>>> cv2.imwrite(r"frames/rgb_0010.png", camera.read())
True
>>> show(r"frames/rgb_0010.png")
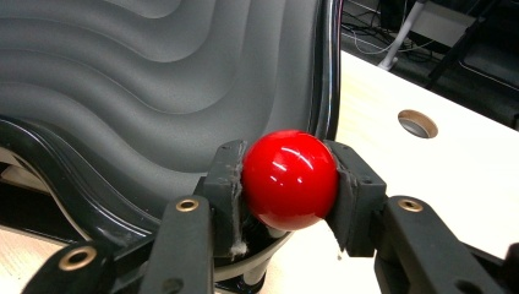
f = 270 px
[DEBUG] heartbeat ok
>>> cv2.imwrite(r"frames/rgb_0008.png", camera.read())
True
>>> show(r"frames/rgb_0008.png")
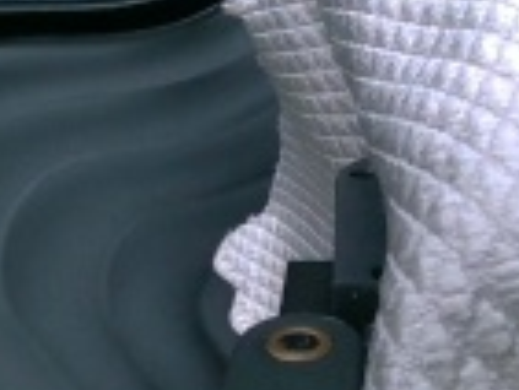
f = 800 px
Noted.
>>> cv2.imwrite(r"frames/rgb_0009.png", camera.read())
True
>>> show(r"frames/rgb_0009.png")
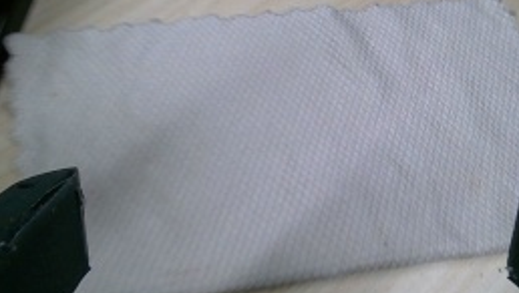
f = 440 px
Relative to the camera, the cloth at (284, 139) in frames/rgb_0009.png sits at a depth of 0.191m.
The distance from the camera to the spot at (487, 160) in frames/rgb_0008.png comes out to 0.071m.
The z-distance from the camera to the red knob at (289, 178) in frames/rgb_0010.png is 0.081m.
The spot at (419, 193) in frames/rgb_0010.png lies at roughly 0.260m from the camera.
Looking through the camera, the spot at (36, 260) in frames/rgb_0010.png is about 0.184m away.
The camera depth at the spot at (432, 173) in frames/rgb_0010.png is 0.280m.
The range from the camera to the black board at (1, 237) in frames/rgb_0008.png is 0.234m.
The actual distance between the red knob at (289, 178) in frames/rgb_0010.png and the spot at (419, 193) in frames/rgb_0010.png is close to 0.236m.
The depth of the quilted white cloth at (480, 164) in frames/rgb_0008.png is 0.071m.
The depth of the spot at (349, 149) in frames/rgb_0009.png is 0.192m.
